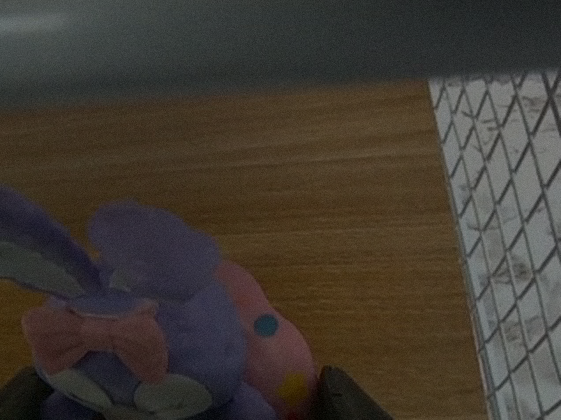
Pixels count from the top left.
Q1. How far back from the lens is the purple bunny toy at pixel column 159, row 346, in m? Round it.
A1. About 0.11 m from the camera.

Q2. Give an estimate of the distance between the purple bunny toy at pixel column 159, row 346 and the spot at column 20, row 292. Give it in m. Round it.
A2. It's about 0.09 m.

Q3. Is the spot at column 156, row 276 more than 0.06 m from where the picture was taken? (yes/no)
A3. Yes.

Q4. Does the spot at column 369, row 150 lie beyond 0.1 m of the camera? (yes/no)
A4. Yes.

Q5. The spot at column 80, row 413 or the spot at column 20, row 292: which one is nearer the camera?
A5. I'd say the spot at column 80, row 413.

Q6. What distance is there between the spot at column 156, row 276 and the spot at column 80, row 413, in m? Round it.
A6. Just about 0.04 m.

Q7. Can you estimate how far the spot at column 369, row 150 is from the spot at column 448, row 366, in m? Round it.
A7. Roughly 0.07 m.

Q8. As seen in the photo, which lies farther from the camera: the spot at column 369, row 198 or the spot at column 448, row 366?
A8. It's the spot at column 369, row 198.

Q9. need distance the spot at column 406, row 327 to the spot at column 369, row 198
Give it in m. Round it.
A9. I get 0.04 m.

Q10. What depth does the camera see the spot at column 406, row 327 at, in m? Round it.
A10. It's 0.18 m away.

